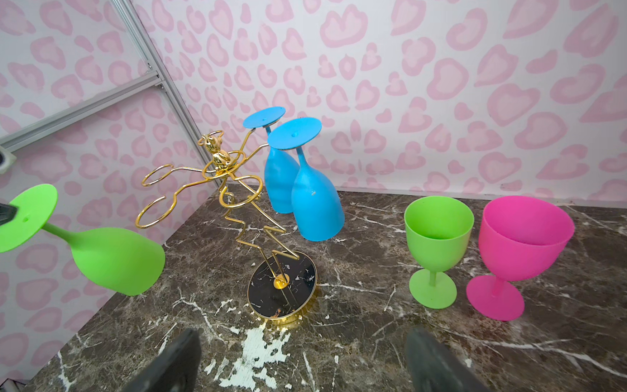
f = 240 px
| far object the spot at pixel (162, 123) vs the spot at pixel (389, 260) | spot at pixel (162, 123) |
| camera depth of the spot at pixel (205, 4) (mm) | 594 |
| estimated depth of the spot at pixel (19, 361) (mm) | 517 |
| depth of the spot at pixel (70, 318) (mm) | 597 |
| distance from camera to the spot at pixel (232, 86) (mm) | 703 |
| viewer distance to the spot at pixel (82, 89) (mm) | 601 |
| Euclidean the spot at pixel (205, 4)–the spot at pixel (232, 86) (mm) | 182 |
